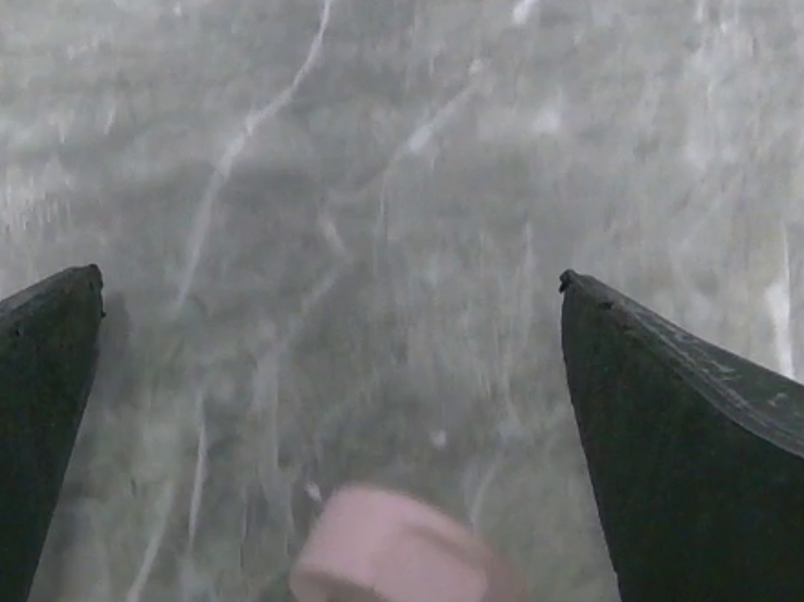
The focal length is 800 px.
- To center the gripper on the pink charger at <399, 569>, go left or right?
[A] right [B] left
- A
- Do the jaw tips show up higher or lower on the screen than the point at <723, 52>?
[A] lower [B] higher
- A
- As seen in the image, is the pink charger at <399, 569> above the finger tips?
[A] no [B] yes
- A
